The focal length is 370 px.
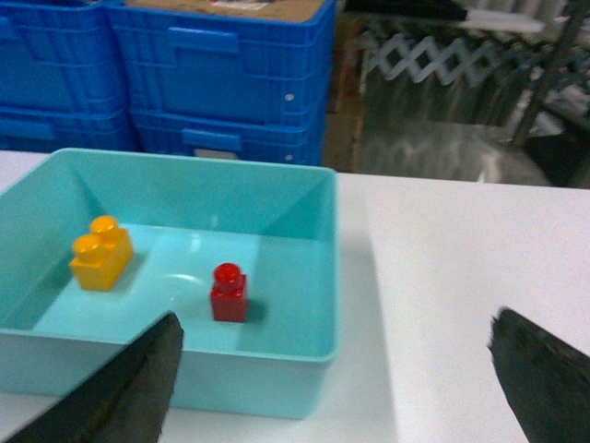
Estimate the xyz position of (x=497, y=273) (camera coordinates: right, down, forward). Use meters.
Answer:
(0.242, 0.053, 0.451)

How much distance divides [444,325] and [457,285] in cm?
6.6

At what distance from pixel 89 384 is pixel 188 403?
0.815 feet

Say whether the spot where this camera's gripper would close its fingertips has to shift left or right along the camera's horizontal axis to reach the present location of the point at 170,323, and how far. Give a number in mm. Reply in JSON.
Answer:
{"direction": "left", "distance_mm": 40}

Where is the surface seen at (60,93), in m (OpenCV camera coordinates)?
(-0.387, -0.221, 0.597)

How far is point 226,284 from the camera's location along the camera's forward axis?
1.096 ft

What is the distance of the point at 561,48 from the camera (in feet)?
3.64

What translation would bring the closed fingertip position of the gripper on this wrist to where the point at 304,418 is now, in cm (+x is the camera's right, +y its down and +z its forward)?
(-0.5, 13.0, 20.0)

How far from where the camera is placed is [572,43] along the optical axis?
1103 mm

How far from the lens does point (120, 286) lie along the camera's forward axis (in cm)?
38.8

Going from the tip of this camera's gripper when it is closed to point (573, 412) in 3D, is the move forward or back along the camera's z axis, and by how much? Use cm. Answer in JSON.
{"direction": "back", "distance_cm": 2.7}

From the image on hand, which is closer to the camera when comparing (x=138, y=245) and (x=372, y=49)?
(x=138, y=245)

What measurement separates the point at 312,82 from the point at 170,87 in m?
0.23

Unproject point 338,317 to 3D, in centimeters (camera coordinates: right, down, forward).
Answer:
(2.6, 6.0, 25.3)

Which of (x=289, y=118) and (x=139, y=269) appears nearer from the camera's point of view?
(x=139, y=269)

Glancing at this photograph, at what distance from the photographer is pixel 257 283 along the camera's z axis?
404 mm

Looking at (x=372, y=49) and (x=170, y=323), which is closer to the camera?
(x=170, y=323)

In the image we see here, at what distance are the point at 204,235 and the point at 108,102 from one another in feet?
1.08

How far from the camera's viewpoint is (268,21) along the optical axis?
52.3 centimetres

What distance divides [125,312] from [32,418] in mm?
106

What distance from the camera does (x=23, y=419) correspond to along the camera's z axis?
0.945 ft

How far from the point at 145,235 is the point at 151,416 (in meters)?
0.41

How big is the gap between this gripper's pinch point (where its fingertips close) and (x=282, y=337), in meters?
0.27

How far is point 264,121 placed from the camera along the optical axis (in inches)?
24.29

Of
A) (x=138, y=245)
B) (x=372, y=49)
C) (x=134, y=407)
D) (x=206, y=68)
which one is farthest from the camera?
(x=372, y=49)

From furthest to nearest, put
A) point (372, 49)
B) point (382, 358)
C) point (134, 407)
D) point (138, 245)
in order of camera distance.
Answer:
point (372, 49)
point (138, 245)
point (382, 358)
point (134, 407)

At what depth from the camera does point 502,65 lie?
1389 mm
